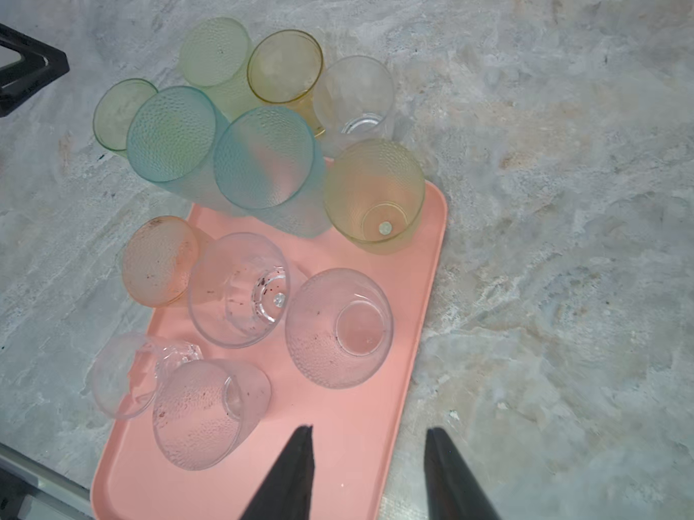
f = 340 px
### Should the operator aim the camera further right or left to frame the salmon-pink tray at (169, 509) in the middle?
Left

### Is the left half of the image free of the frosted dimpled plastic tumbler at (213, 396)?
No

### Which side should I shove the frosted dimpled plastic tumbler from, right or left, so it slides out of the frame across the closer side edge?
Right

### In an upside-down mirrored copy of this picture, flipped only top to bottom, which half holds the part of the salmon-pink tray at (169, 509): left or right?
Left

